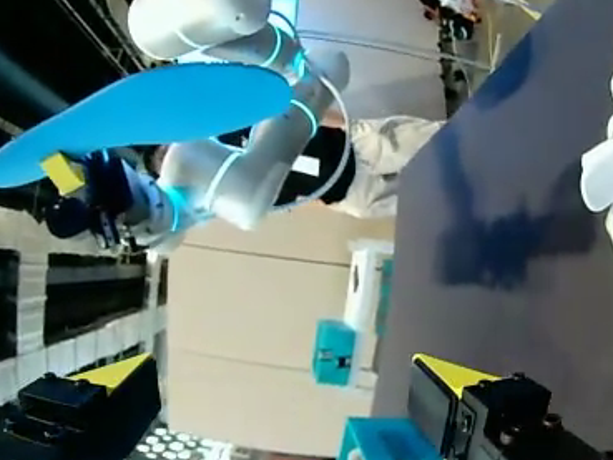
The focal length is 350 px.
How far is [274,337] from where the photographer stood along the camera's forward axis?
2309 millimetres

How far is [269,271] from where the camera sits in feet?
7.43

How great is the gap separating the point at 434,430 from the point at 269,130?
53.3 centimetres

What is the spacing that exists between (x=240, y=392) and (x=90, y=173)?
2.41 m

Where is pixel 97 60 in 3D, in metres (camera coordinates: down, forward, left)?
(-3.043, 4.923, 3.691)

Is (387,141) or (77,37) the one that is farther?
(77,37)

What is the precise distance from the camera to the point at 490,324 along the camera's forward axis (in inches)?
17.50

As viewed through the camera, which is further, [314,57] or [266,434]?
[266,434]

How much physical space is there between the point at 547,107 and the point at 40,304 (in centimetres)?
655.0

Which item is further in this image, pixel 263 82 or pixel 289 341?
pixel 289 341

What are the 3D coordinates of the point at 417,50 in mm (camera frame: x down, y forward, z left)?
(-1323, 2275, -842)

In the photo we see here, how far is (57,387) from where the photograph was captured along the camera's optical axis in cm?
6.1

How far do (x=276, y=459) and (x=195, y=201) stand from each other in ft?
12.99

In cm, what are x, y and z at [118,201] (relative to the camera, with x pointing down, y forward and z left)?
(-2.9, 32.9, 19.5)

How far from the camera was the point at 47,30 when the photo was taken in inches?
139.38

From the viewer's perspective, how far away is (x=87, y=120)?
0.20 meters

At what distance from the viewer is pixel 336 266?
2.27 metres

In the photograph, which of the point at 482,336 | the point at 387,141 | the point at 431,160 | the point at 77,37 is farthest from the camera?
the point at 77,37

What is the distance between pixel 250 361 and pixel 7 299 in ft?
14.91

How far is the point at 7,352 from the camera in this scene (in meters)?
3.83

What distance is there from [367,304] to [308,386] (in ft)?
3.41

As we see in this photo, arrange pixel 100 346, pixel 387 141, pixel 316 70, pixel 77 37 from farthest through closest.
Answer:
pixel 100 346 → pixel 77 37 → pixel 387 141 → pixel 316 70

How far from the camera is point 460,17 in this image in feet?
6.57
